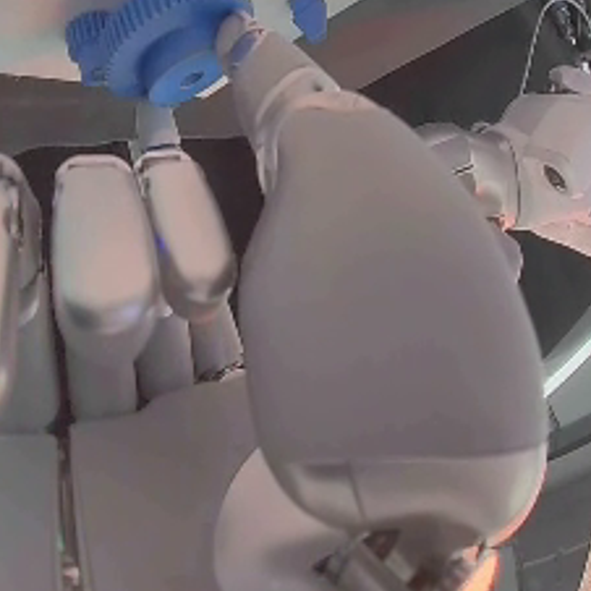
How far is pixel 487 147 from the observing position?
0.698 feet

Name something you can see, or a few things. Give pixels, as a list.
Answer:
- gear [168,32]

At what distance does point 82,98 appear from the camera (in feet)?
0.590

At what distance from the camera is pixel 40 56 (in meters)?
0.115

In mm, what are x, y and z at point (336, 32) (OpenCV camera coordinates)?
(39, -178, 265)

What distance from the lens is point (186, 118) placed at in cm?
32.9

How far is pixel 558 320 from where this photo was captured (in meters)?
1.253

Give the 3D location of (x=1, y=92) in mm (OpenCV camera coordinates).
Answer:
(-149, -73, 124)

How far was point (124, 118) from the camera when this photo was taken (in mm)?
252

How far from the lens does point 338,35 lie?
0.895ft

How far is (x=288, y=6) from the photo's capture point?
18.6 centimetres
